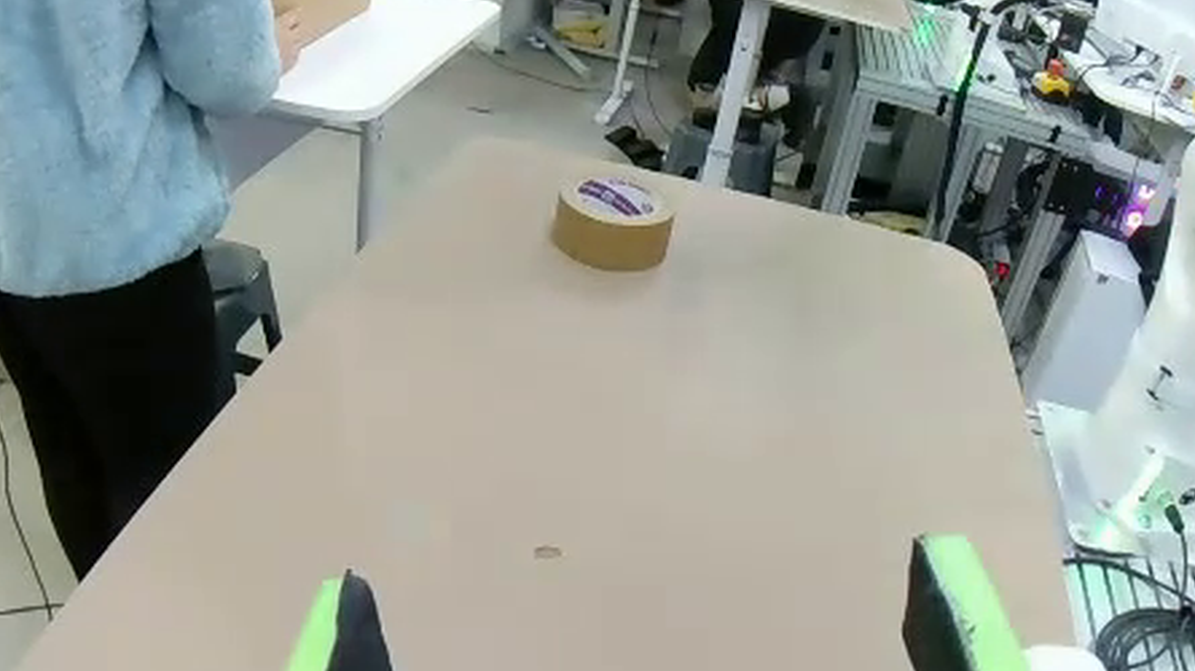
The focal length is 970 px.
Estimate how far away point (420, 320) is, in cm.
76.1
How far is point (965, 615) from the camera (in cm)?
10.7
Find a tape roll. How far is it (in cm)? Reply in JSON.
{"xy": [613, 224], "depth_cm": 85.8}
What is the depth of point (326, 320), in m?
0.740
